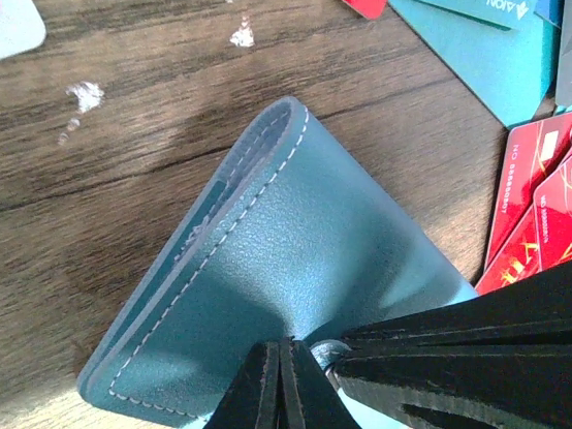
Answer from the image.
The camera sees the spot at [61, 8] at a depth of 66 mm.
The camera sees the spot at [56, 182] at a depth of 74 mm.
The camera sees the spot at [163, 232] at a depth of 89 mm.
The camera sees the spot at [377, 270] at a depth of 103 mm.
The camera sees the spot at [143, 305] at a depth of 84 mm.
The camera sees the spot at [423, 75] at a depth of 114 mm.
